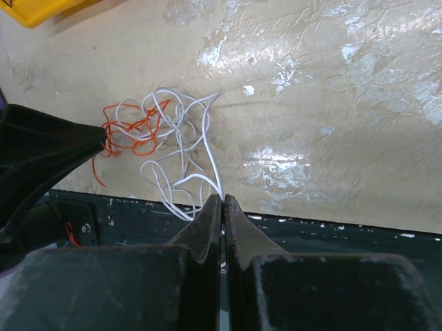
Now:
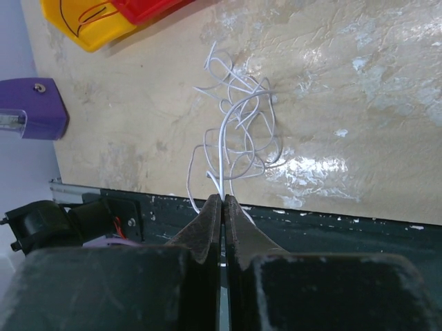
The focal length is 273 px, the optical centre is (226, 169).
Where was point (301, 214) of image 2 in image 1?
[280, 220]
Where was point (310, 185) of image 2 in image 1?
[290, 189]
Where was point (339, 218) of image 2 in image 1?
[322, 225]
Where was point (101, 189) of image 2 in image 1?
[49, 191]
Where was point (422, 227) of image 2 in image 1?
[413, 235]
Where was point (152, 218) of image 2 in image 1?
[111, 224]
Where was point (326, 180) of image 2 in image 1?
[308, 183]
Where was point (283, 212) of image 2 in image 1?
[260, 217]
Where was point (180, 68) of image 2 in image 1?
[141, 52]
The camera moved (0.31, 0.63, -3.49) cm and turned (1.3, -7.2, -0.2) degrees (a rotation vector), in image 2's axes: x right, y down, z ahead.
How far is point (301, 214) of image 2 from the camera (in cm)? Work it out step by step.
In image 1: (280, 220)
Lens distortion: small
Without the rotation = (280, 220) rotated by (-1.3, 7.2, 0.2) degrees = (317, 229)
Shift in x = 317 - 301 = 16 px
Pixels from centre = 317 - 226 = 91 px
Depth = (focal length * move right - pixels from centre * move ahead) / shift = (273 * 0.31 - 91 * (-3.49)) / 16 = (84.63 - (-317.59)) / 16 = 402.22 / 16 = 25.1 cm
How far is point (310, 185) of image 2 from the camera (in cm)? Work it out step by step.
In image 1: (290, 189)
Lens distortion: small
Without the rotation = (290, 189) rotated by (-1.3, 7.2, 0.2) degrees = (328, 196)
Shift in x = 328 - 310 = 18 px
Pixels from centre = 328 - 226 = 102 px
Depth = (focal length * move right - pixels from centre * move ahead) / shift = (273 * 0.31 - 102 * (-3.49)) / 18 = (84.63 - (-355.98)) / 18 = 440.61 / 18 = 24.5 cm
